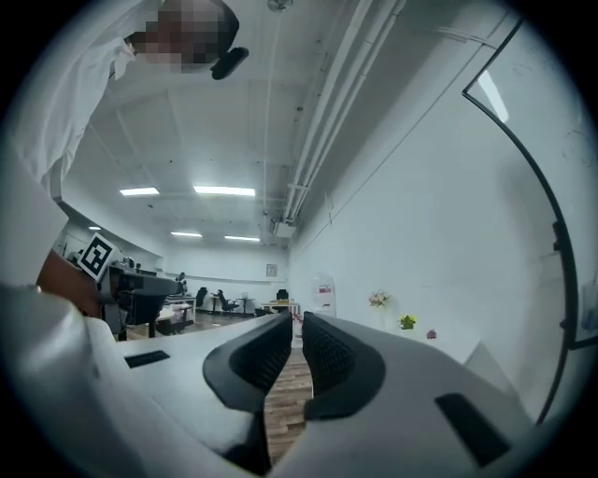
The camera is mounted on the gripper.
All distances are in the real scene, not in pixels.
est. distance the spot at (x=246, y=176) to the spot at (x=238, y=203)	1.08 m
the spot at (x=278, y=152) depth value	2.62 m
est. distance the spot at (x=278, y=152) to the spot at (x=190, y=233)	4.22 m
estimated depth of the spot at (x=323, y=270)	2.34 m
